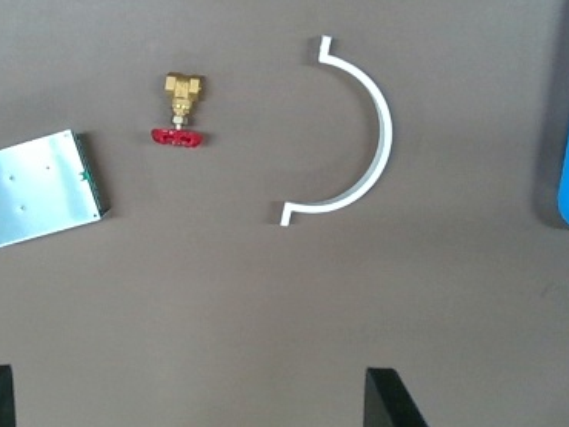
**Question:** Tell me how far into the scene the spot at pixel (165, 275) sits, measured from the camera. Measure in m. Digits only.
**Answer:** 0.664

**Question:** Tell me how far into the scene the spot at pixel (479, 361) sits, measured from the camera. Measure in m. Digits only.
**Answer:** 0.701

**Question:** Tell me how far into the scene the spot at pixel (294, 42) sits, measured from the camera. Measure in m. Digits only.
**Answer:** 0.600

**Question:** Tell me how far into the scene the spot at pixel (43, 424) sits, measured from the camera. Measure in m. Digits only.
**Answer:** 0.710

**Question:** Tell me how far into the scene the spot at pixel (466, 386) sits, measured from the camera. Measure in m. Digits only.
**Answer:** 0.709

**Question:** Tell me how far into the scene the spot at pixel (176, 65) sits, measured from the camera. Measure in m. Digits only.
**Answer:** 0.603

